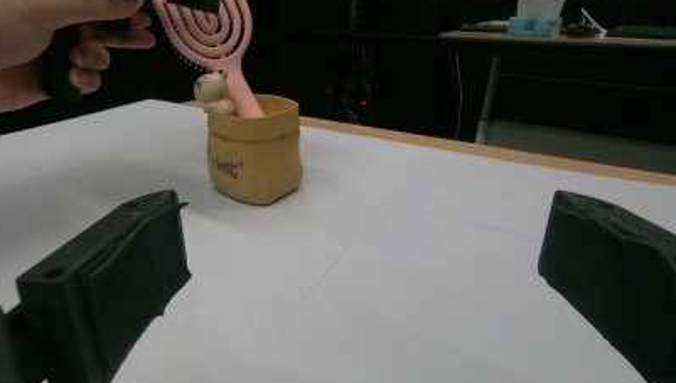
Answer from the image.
camera depth of the cup @ (255, 154)	28.4 cm
proximity winner point (191, 120) vs point (253, 296)	Point (253, 296)
camera depth of point (476, 377)	16.6 cm
